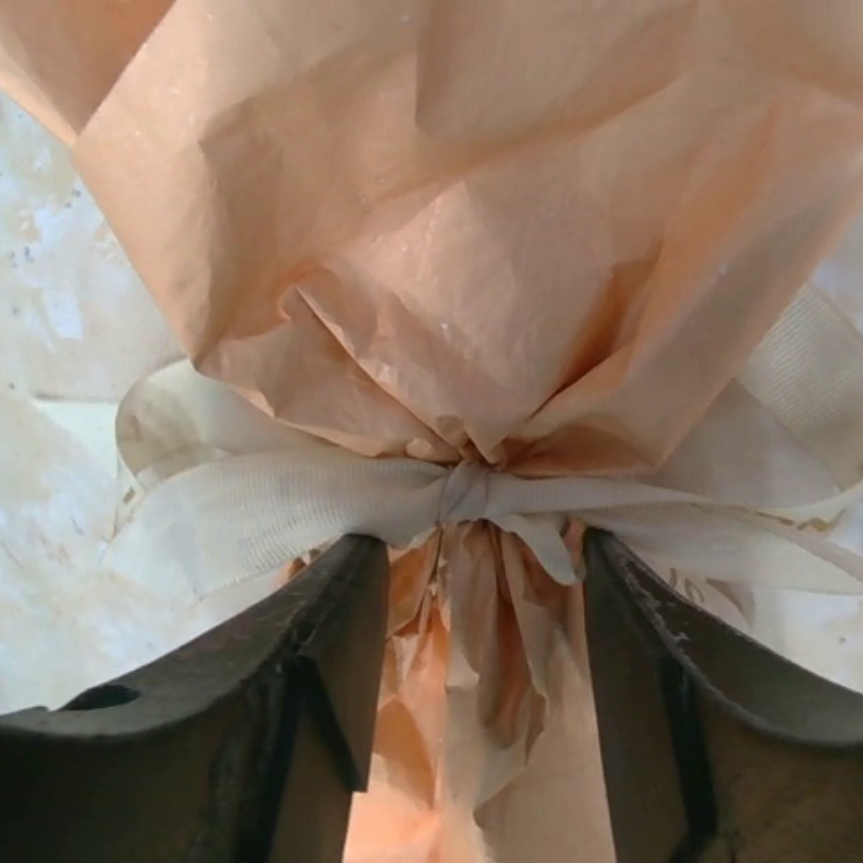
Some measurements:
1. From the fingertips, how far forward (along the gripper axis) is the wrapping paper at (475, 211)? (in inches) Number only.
0.9
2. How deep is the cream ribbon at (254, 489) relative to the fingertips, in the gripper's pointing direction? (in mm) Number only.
5
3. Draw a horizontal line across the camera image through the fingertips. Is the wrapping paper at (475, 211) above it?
yes
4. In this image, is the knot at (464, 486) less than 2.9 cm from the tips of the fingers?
yes
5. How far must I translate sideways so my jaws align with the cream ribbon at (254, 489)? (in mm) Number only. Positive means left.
42
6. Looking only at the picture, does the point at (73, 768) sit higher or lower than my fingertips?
lower
